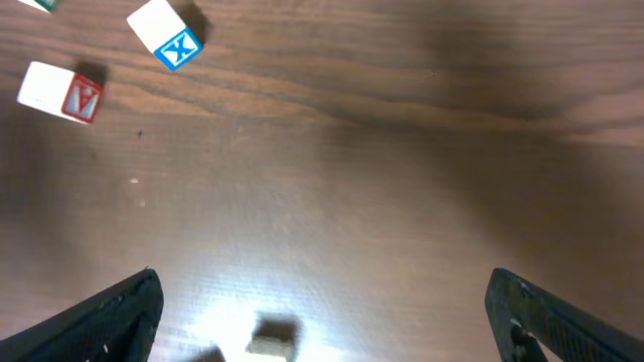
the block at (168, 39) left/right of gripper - Left.
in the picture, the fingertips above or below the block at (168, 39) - Below.
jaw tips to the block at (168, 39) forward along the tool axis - 6 in.
